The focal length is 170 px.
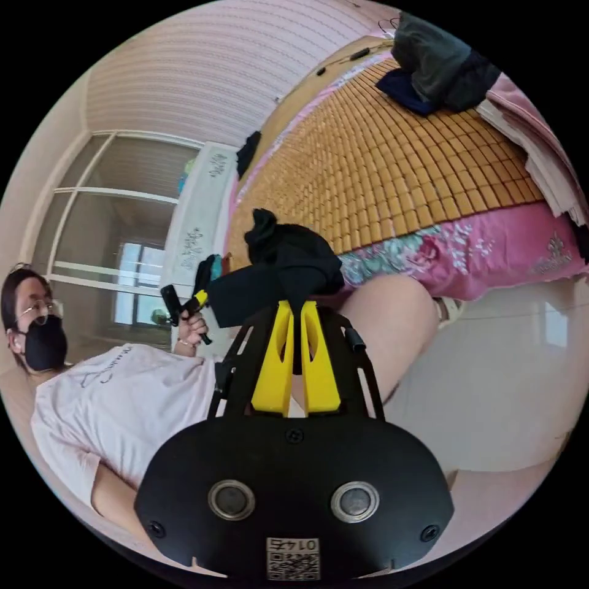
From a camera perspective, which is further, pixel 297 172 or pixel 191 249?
pixel 191 249

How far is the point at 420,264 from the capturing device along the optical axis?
0.785ft

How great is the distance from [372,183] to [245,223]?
2.950 ft

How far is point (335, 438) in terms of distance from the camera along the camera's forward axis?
0.139ft

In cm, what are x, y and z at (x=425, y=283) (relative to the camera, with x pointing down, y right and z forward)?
(-2.9, 22.3, 24.7)

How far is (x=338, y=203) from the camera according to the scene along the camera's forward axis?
1.225ft

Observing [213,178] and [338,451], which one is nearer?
[338,451]

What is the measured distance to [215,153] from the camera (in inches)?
55.96

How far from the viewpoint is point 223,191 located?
148.5 cm

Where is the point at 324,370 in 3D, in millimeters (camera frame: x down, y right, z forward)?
(30, 13, 71)

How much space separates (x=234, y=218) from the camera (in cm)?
128.5

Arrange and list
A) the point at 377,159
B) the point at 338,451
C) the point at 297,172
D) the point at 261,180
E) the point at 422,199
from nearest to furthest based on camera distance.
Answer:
1. the point at 338,451
2. the point at 422,199
3. the point at 377,159
4. the point at 297,172
5. the point at 261,180

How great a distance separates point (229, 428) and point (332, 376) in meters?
0.04

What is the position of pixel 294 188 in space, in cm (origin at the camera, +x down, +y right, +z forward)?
(-41.3, -0.2, 55.8)

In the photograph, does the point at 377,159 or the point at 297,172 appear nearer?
the point at 377,159

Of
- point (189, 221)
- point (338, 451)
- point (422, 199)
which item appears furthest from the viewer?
point (189, 221)

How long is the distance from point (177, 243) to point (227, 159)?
3.754 ft

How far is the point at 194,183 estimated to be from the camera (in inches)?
52.93

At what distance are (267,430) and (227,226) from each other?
177.1cm

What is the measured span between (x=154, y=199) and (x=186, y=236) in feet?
1.87

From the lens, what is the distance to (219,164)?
1.45 m

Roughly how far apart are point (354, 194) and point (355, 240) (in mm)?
120

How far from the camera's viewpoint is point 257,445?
1.60 inches
